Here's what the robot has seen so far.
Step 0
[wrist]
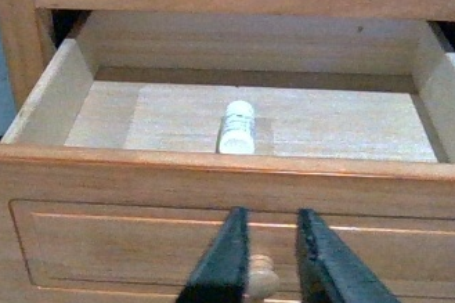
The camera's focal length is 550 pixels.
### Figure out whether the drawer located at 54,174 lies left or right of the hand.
That's left.

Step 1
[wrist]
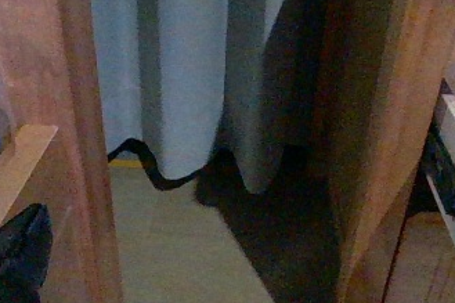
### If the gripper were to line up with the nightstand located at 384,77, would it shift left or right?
That's right.

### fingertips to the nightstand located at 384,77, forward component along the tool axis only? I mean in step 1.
Approx. 29.3 cm.

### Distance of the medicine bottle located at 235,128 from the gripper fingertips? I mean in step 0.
32.0 cm in a straight line.

